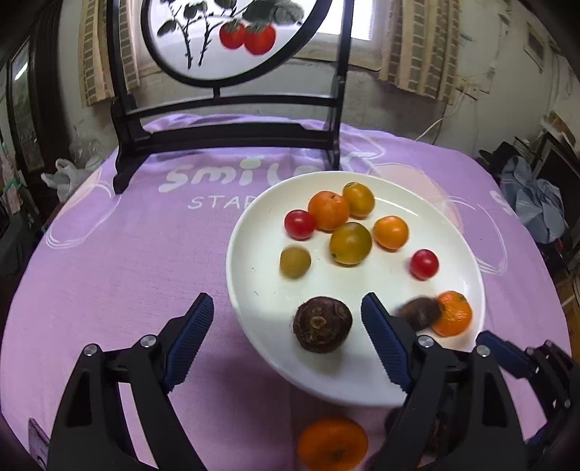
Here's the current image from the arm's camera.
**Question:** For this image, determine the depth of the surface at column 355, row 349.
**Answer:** Roughly 15.4 centimeters.

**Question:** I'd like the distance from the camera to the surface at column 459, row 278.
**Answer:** Roughly 18.5 centimeters.

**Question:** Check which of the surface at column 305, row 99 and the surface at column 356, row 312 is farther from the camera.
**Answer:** The surface at column 305, row 99.

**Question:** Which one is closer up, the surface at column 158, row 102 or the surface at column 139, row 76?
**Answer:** The surface at column 139, row 76.

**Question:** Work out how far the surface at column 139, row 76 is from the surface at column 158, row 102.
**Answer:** Roughly 17.2 centimeters.

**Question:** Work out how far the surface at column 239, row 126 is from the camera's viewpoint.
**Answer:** Roughly 30.1 centimeters.

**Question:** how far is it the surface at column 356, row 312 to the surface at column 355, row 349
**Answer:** Roughly 3.3 centimeters.

